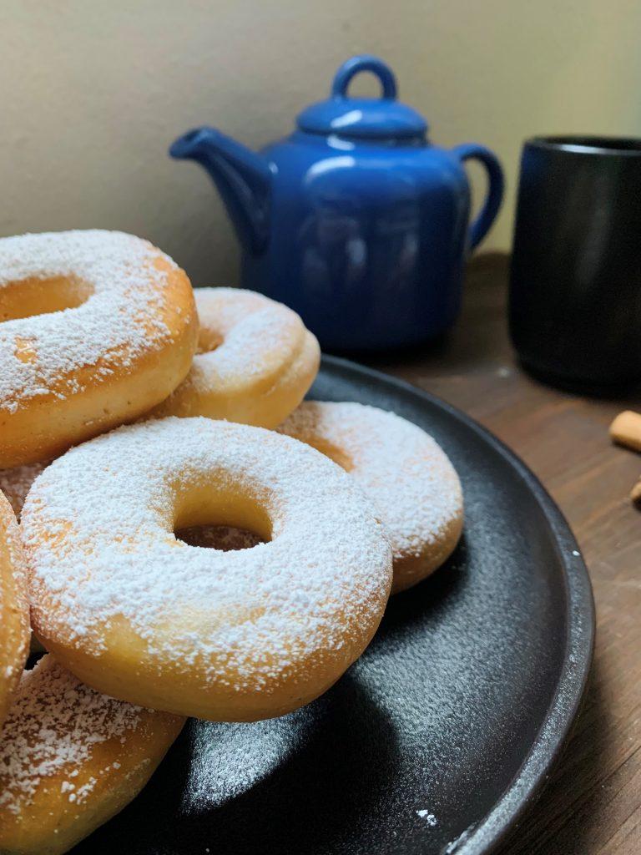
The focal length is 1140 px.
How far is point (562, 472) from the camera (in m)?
0.605
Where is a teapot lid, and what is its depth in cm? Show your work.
Pixel: (363, 109)
Edge pixels: (304, 109), (423, 118)
Apparent span = sqrt((423 - 304)^2 + (118 - 109)^2) = 119 px
Real span ≈ 7.1 cm
Depth = focal length * real span / apparent span = 1140 * 7.1 / 119 = 68.0 cm
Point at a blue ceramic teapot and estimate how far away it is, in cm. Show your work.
Pixel: (355, 215)
Edge pixels: (199, 129), (460, 287)
Apparent span = sqrt((460 - 199)^2 + (287 - 129)^2) = 305 px
Real span ≈ 18.2 cm
Depth = focal length * real span / apparent span = 1140 * 18.2 / 305 = 68.0 cm
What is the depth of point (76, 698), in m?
0.426
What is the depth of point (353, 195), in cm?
65.6
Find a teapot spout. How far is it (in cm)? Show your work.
Pixel: (234, 181)
Edge pixels: (198, 129), (269, 236)
Apparent span = sqrt((269 - 198)^2 + (236 - 129)^2) = 128 px
Real span ≈ 7.6 cm
Depth = focal length * real span / apparent span = 1140 * 7.6 / 128 = 67.7 cm
